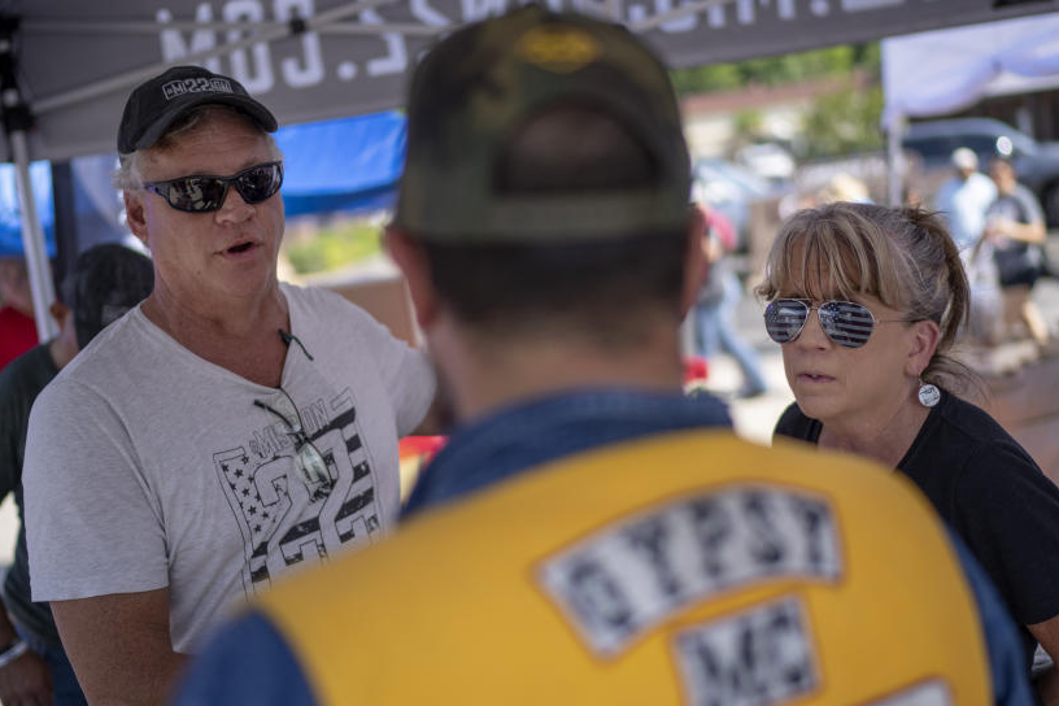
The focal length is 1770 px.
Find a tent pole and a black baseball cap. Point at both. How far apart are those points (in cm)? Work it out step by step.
Tent pole: at (22, 170), depth ≈ 374.6 cm
Black baseball cap: at (181, 101), depth ≈ 251.8 cm
Gap in the image plane ≈ 59.3 cm
Depth gap = 374.6 − 251.8 = 122.8 cm
Distance = √(gap in the image plane² + depth gap²) = √(59.3² + 122.8²) = 136.4 cm
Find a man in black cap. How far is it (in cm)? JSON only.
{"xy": [1, 474], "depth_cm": 320.0}
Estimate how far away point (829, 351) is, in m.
2.60
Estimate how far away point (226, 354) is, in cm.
253.7
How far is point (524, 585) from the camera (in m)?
1.73
